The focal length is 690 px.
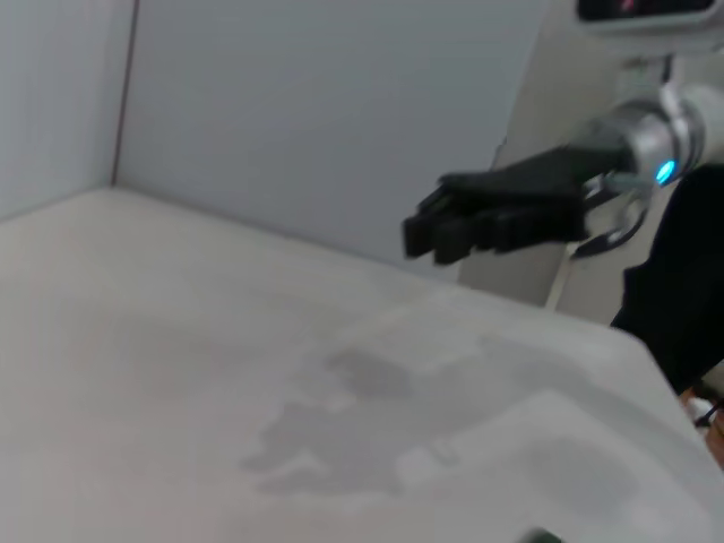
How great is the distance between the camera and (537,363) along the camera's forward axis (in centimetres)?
58.9

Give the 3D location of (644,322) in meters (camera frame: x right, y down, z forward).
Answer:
(0.456, 0.076, 1.093)

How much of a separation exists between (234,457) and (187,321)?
15.6 cm

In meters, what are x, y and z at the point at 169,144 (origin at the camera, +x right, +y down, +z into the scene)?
(-0.198, -0.140, 0.741)

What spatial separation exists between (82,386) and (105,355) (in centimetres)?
3.9

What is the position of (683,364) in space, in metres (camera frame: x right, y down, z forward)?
(0.516, 0.141, 1.090)

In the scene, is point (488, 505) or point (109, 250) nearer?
point (488, 505)

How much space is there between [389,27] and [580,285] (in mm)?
1277

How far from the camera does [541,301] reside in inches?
73.22

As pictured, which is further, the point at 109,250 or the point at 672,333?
the point at 672,333

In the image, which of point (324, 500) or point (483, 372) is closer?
point (324, 500)

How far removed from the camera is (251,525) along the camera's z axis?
0.326m

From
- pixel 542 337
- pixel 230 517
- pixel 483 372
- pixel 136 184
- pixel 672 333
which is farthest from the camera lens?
pixel 672 333

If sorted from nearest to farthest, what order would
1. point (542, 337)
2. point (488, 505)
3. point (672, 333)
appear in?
point (488, 505), point (542, 337), point (672, 333)

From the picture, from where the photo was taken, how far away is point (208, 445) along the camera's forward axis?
37.4cm

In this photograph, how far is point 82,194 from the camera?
703 millimetres

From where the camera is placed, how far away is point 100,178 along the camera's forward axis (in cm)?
73.1

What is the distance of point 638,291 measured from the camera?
110.6 centimetres

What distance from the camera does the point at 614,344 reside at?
0.684 metres

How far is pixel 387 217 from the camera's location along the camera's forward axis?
747 mm

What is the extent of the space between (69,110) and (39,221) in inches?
4.28

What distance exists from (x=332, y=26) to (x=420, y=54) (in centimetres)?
9.1

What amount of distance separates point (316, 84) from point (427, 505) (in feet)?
1.531
